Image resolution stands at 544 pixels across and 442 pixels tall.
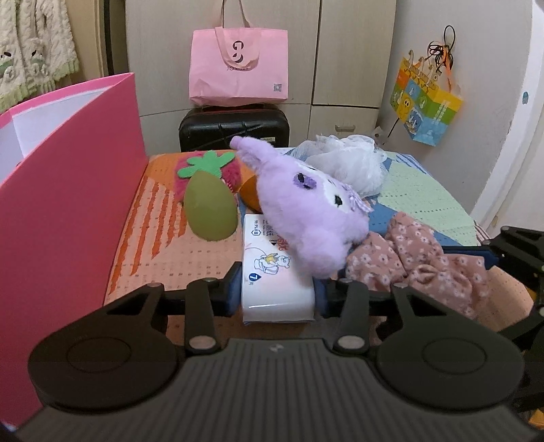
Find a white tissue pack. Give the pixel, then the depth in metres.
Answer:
(272,278), 0.131 metres

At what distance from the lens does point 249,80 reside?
721 millimetres

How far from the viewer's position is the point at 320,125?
1043mm

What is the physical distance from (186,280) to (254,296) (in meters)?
0.06

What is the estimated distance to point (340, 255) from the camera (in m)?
0.12

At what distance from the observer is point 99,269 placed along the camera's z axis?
140 millimetres

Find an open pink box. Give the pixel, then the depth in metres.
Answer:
[68,169], 0.106 metres

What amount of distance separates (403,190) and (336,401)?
0.27 meters

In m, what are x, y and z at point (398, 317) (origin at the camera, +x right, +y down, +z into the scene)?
(0.041, 0.035, 0.071)

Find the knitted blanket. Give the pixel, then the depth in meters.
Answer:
[163, 258], 0.174 meters

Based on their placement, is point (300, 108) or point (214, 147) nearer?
point (214, 147)

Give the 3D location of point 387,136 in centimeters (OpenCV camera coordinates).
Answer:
(51.2, -33.2, 104.4)

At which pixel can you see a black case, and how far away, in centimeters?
(235, 129), 73.9 centimeters

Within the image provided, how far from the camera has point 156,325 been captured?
7.2 centimetres

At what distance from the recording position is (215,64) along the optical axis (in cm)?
68.9

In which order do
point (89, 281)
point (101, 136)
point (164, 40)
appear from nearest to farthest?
1. point (89, 281)
2. point (101, 136)
3. point (164, 40)

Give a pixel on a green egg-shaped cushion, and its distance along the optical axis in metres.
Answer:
(211, 211), 0.177 metres

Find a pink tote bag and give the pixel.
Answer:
(237, 64)

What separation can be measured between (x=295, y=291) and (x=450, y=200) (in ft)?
0.83

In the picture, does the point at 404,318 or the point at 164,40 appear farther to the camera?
the point at 164,40

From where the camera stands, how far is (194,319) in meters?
0.07

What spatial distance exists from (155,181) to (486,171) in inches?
30.76

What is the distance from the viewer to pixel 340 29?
773mm
